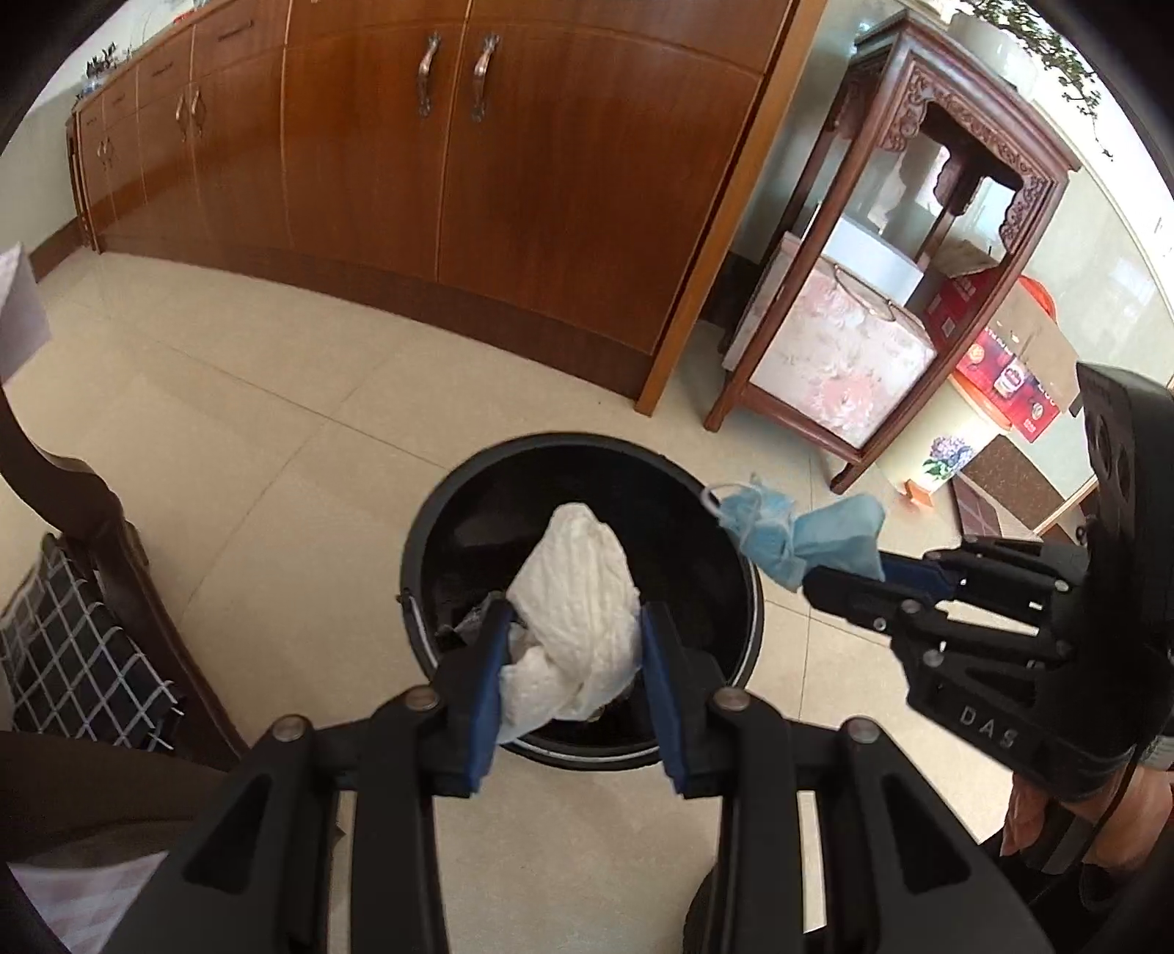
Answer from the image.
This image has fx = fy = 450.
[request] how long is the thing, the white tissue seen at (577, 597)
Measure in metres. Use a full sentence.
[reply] The true length of the white tissue seen at (577, 597), not its pixel size, is 0.057 meters.
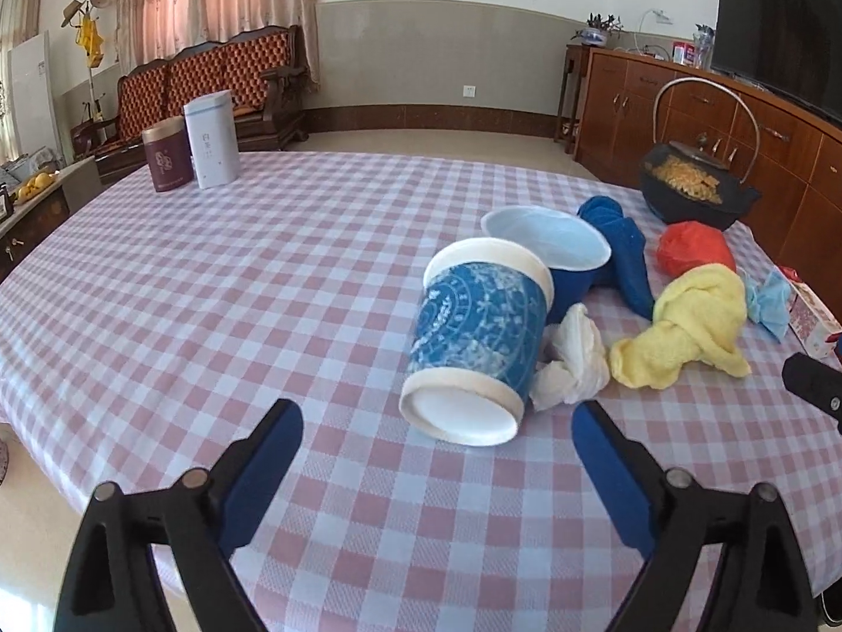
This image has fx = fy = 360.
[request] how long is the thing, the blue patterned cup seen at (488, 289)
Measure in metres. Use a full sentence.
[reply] The true length of the blue patterned cup seen at (488, 289), not its pixel size, is 0.101 meters.
